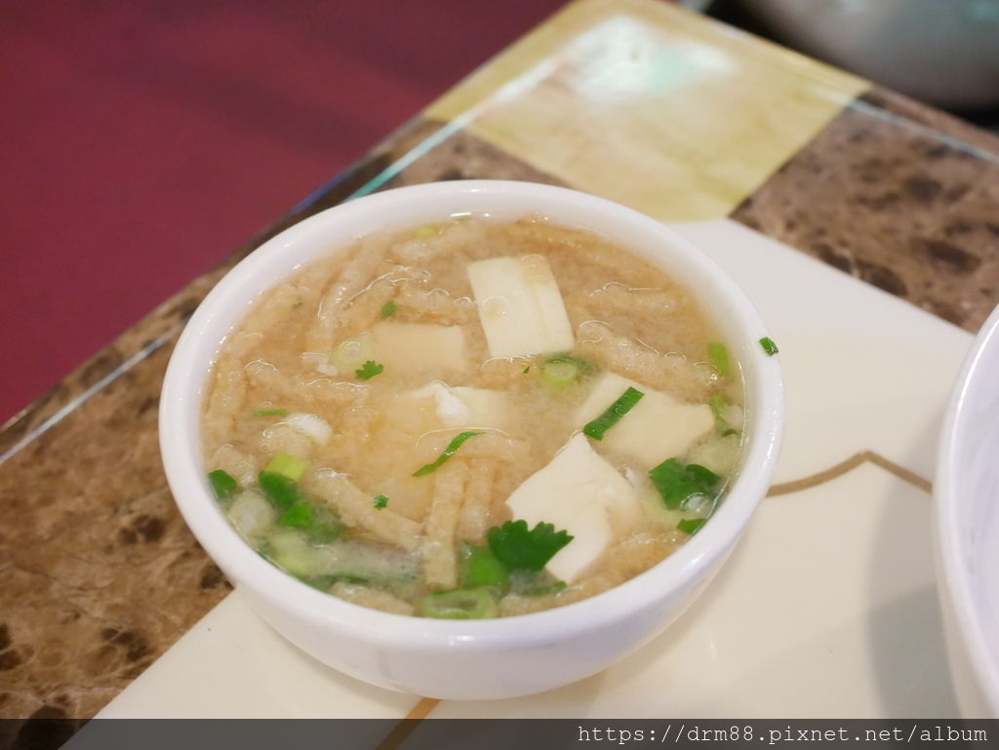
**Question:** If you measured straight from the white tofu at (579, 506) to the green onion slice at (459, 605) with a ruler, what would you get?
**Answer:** 1 in

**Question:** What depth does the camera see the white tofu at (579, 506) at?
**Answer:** 9 in

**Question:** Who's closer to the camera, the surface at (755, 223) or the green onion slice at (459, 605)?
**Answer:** the green onion slice at (459, 605)

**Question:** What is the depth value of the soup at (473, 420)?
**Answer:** 10 in

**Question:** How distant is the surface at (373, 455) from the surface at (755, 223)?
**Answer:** 5 in

